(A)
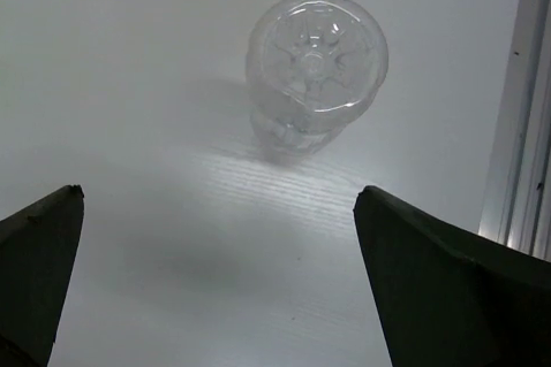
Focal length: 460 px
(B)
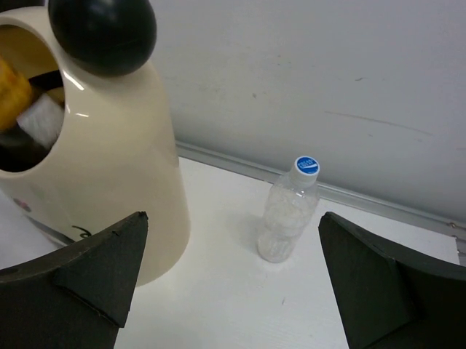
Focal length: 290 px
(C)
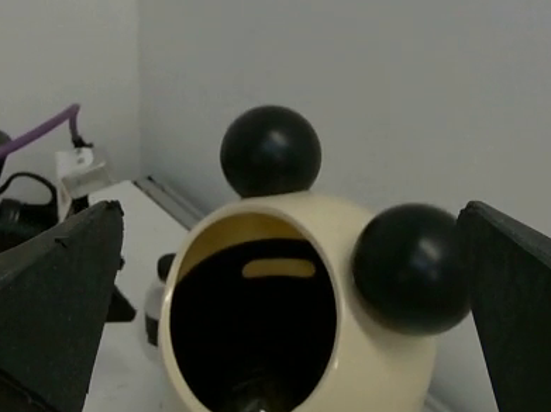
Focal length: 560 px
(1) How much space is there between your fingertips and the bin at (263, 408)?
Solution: 0.285 metres
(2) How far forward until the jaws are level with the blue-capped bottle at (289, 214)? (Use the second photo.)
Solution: 0.120 metres
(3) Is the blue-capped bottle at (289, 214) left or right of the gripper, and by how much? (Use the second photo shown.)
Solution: right: 0.068 metres
